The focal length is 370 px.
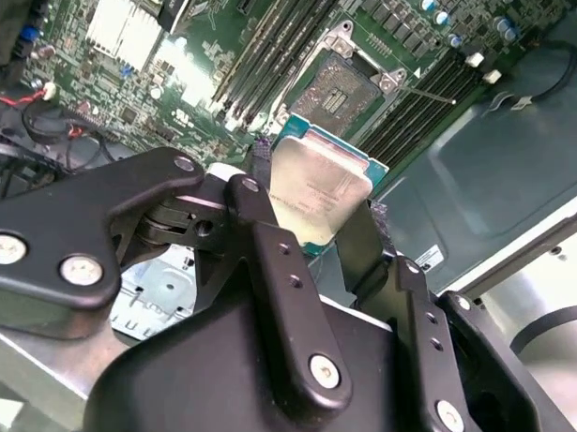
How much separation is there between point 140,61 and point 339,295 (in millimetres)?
248

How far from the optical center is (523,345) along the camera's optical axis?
0.34m

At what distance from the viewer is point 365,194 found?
149 mm

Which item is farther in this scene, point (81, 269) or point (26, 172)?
point (26, 172)

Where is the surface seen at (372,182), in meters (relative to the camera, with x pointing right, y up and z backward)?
(0.033, 0.013, -0.148)

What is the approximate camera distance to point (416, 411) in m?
0.07

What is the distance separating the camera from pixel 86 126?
1.035ft

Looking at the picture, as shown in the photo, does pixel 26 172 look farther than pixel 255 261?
Yes

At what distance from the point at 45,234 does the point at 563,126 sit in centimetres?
26.5

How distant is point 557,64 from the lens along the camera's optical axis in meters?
0.25

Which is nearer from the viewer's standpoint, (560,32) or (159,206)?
(159,206)

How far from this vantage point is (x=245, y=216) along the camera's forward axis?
0.09m

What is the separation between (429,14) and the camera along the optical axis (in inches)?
10.40

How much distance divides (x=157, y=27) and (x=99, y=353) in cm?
26.8

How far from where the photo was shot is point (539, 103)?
24.6 cm

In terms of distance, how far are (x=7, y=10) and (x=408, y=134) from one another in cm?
29.6

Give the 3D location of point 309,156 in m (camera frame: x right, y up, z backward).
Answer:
(0.008, 0.022, -0.139)
